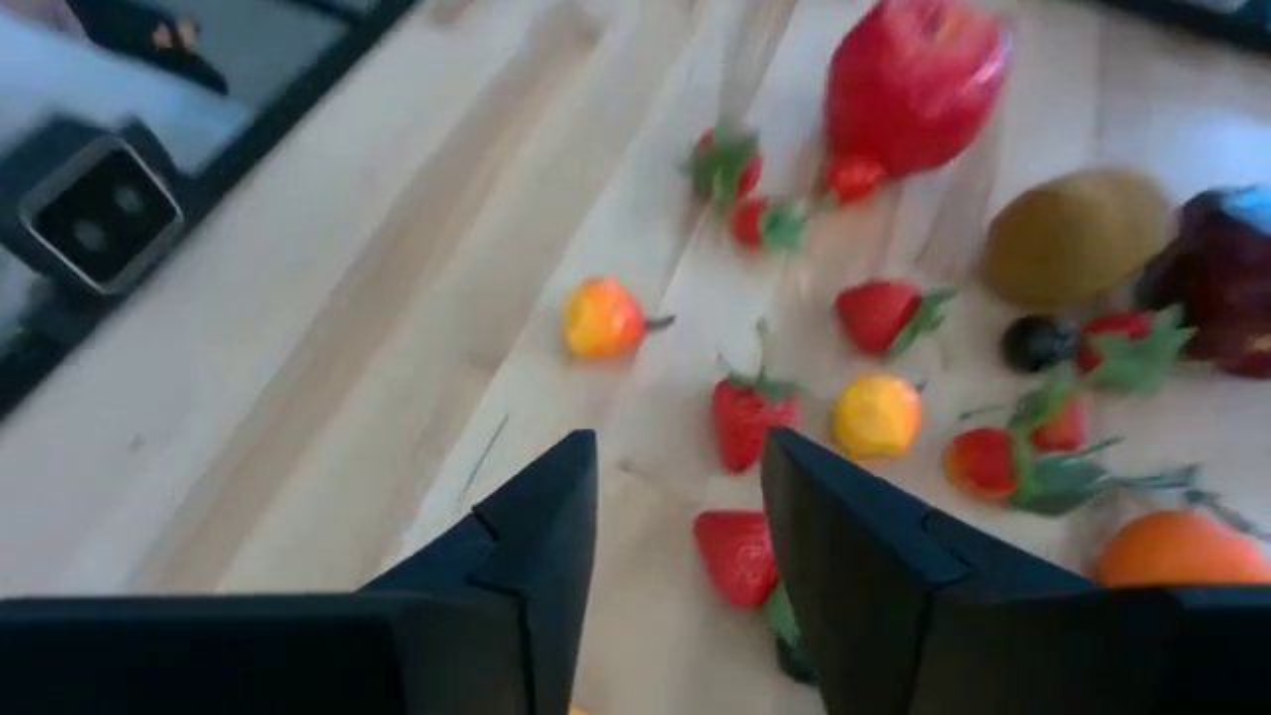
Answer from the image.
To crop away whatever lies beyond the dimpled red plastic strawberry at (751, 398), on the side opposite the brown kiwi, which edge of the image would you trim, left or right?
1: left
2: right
1
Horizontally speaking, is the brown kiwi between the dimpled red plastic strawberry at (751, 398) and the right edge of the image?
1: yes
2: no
1
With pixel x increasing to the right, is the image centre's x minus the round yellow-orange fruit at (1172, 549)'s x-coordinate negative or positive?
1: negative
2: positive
1
